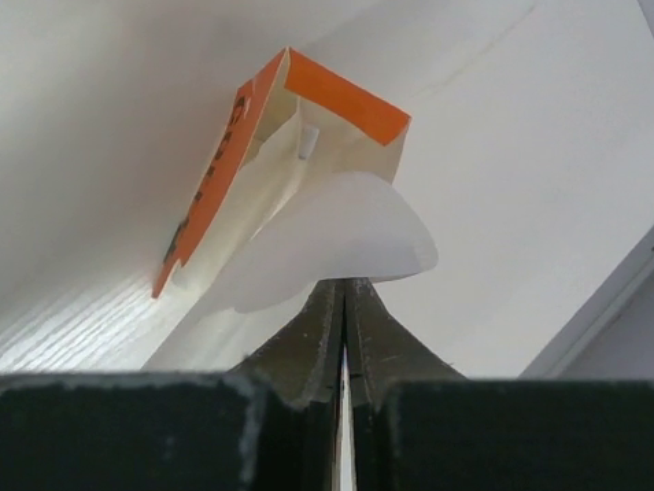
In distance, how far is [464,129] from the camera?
36.5cm

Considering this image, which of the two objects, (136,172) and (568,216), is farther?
(568,216)

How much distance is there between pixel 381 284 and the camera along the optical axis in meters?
0.363

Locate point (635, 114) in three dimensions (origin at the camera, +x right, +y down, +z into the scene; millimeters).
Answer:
(251, -107, 419)

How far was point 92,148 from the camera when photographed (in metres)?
0.285

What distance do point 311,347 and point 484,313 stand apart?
0.332 metres

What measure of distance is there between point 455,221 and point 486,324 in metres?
0.085

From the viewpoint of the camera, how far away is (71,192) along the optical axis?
0.286 metres

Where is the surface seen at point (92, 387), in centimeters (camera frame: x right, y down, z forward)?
(-1.5, 0.9, 3.5)

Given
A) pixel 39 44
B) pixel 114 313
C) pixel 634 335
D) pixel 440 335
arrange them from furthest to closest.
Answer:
1. pixel 634 335
2. pixel 440 335
3. pixel 114 313
4. pixel 39 44

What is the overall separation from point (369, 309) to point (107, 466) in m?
0.080

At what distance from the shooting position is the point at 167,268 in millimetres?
292

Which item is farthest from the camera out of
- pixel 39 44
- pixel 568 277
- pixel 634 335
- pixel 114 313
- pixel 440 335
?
pixel 634 335

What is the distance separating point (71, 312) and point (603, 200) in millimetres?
390

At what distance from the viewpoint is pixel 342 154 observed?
20.2 centimetres

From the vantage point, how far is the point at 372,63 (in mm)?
333

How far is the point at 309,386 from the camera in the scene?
0.239 feet

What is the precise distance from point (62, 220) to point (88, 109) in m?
0.060

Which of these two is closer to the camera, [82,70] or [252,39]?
[82,70]

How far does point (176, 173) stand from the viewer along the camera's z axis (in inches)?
11.92

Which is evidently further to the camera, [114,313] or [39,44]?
[114,313]

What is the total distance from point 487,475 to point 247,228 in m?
0.202

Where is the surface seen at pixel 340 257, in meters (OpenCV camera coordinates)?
(0.004, 0.003, 0.154)
